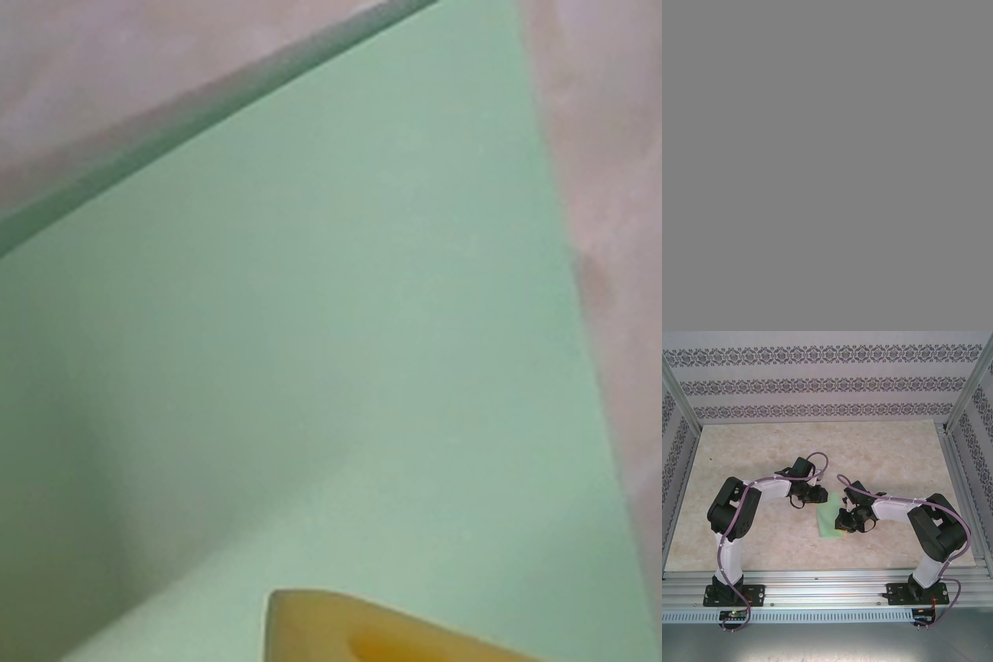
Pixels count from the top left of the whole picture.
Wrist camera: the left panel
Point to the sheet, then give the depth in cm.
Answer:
(317, 313), 11.1 cm

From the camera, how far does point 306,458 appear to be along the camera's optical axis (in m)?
0.114

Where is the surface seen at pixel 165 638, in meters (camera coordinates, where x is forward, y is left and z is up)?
(0.107, 0.014, -0.026)

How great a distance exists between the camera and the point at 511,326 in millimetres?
128

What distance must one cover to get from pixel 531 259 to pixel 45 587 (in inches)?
2.30

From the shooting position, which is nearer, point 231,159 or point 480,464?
point 231,159

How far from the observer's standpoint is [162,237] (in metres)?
0.099

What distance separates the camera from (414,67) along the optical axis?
11.3cm

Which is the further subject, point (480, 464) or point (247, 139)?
point (480, 464)

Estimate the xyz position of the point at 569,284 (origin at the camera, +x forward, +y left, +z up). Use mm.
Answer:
(132, -24, 5)

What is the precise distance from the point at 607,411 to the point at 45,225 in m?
0.072

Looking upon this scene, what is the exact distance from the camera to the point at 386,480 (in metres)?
0.121

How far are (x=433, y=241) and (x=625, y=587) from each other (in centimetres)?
5.2

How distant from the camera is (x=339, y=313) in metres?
0.113

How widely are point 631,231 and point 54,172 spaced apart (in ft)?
0.228

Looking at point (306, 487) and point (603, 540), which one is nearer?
point (306, 487)

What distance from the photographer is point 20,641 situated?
9.7 cm

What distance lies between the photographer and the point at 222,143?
0.331ft
